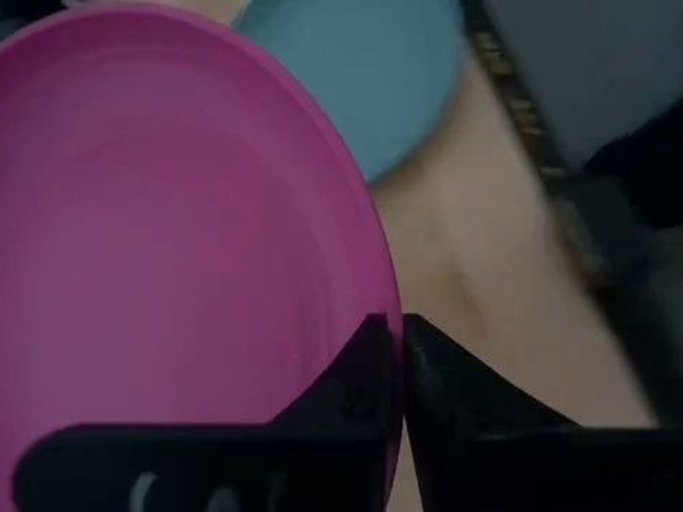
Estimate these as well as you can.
### Could you estimate how far the light blue plate located at [356, 71] is from the camera? Round it.
Around 33 centimeters

### Could you estimate how far point [152, 319] is from the camera? Round it.
Around 15 centimeters

### Could you estimate how far point [140, 209] is from the camera? Round it.
Around 15 centimeters

